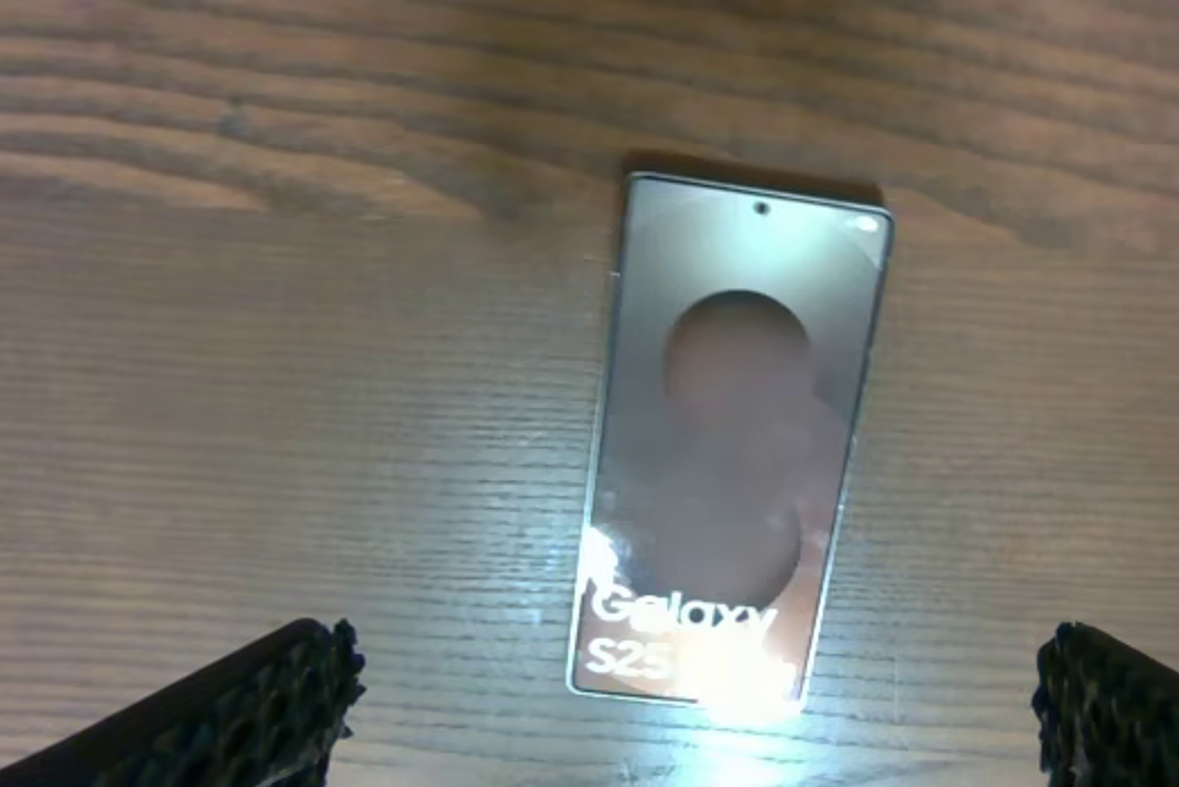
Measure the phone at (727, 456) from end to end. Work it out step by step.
Real span ≈ 16.0 cm
Edges: (695, 703), (762, 191)
Span in the image = √((762 - 695)² + (703 - 191)²) = 516 px
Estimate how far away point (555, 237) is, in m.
0.212
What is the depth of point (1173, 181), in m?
0.221
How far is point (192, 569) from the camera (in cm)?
22.4
